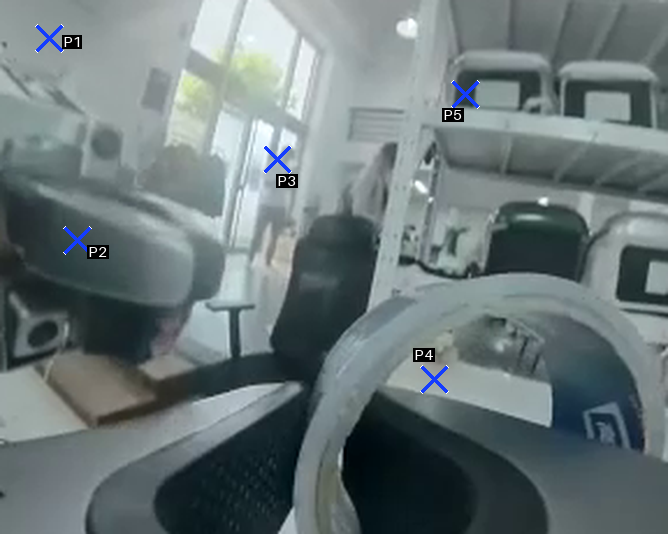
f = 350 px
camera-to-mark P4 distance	116 cm
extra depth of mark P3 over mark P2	500 cm
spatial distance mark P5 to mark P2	99 cm
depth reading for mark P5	85 cm
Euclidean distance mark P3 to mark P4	459 cm
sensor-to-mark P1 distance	204 cm
